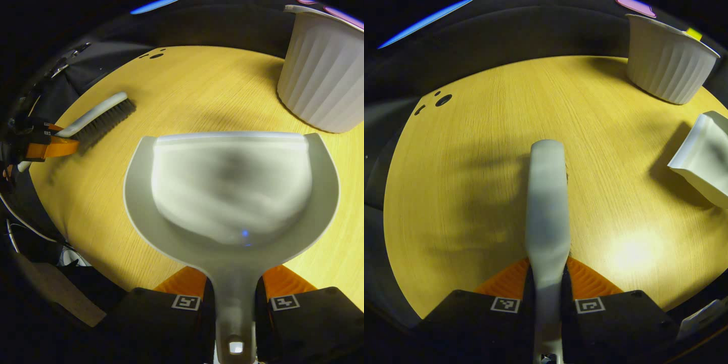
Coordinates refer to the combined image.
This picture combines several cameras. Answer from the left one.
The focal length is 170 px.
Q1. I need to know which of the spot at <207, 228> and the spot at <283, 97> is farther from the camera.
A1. the spot at <283, 97>

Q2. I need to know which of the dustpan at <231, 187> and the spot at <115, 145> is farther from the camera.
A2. the spot at <115, 145>

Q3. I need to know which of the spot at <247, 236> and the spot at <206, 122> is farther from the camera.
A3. the spot at <206, 122>

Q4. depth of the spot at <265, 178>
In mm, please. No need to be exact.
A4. about 150 mm

